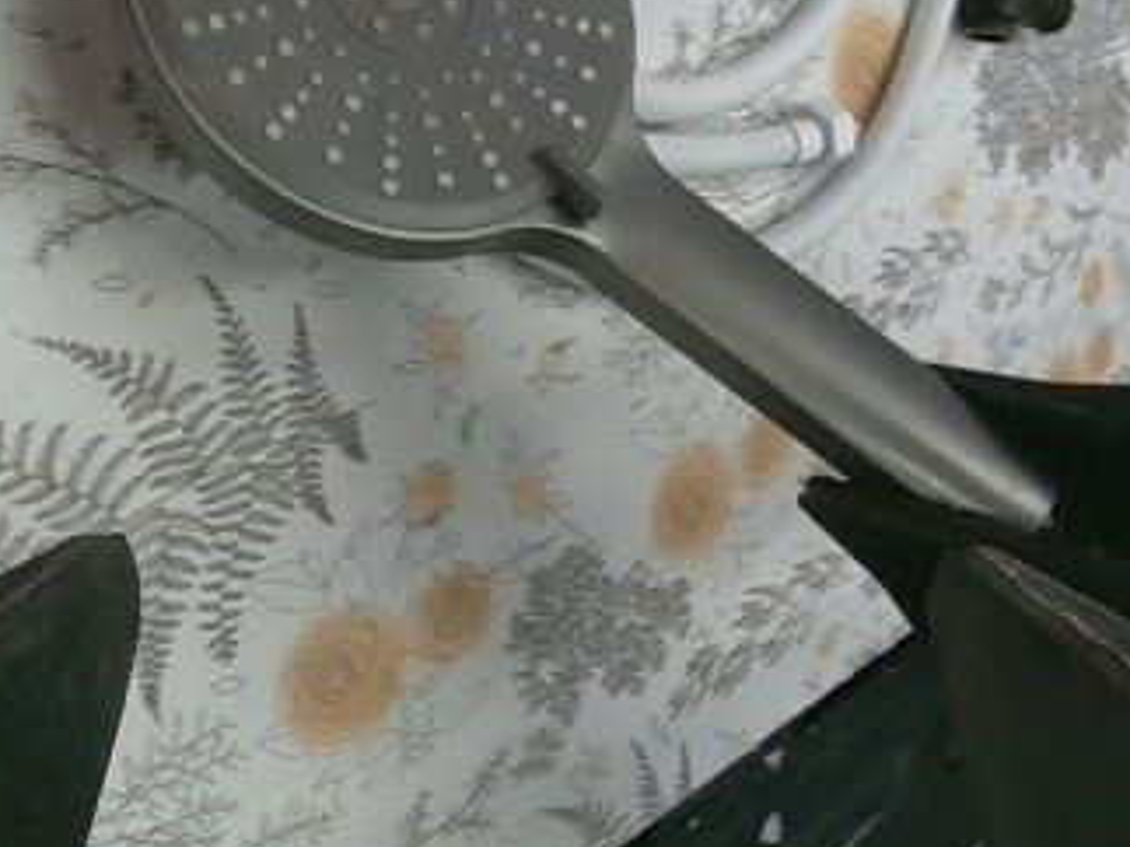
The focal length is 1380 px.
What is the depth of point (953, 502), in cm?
30.6
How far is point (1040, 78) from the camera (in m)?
0.588
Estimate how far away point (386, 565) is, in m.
0.385
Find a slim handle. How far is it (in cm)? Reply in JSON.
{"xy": [662, 253], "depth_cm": 30.2}
